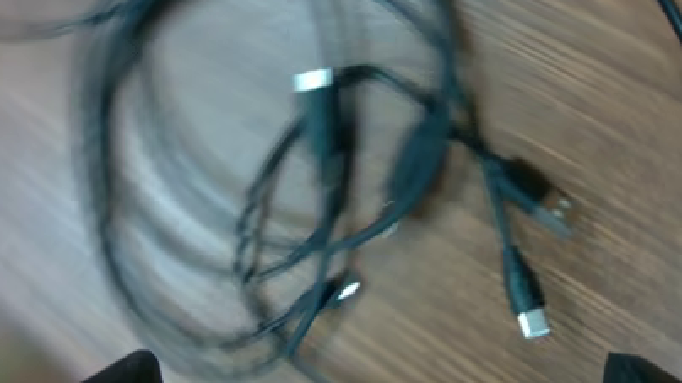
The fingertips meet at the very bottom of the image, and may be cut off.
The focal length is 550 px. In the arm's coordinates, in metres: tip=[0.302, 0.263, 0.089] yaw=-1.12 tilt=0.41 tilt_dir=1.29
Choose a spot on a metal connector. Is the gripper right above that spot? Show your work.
Metal connector: at (532, 318)
Going straight down, the gripper lands at: (479, 235)
Gap right in the picture ≈ 0.020 m
Gap up in the picture ≈ -0.026 m
Picture right, in the arm's axes = (cos(yaw), sin(yaw)) = (cos(-1.12), sin(-1.12)) = (0.436, -0.900)
Picture up, in the arm's axes = (-sin(yaw), cos(yaw)) = (0.900, 0.436)
Move = gap right × picture right + gap up × picture up = 0.020 × (0.436, -0.900) + (-0.026) × (0.900, 0.436) = (-0.015, -0.029) m
Target = tip + move = (0.302, 0.263) + (-0.015, -0.029) = (0.287, 0.234) m
Length of the move = √((-0.015)² + (-0.029)²) = 0.033 m
Lined up (within 0.02 m)? 0.033 ≥ 0.02, so no
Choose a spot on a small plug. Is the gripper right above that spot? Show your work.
Small plug: at (520, 279)
Going straight down, the gripper lands at: (479, 235)
Gap right in the picture ≈ 0.015 m
Gap up in the picture ≈ -0.013 m
Picture right, in the arm's axes = (cos(yaw), sin(yaw)) = (cos(-1.12), sin(-1.12)) = (0.436, -0.900)
Picture up, in the arm's axes = (-sin(yaw), cos(yaw)) = (0.900, 0.436)
Move = gap right × picture right + gap up × picture up = 0.015 × (0.436, -0.900) + (-0.013) × (0.900, 0.436) = (-0.005, -0.019) m
Target = tip + move = (0.302, 0.263) + (-0.005, -0.019) = (0.297, 0.244) m
Length of the move = √((-0.005)² + (-0.019)²) = 0.01965 m
Lined up (within 0.02 m)? 0.01965 < 0.02, so yes
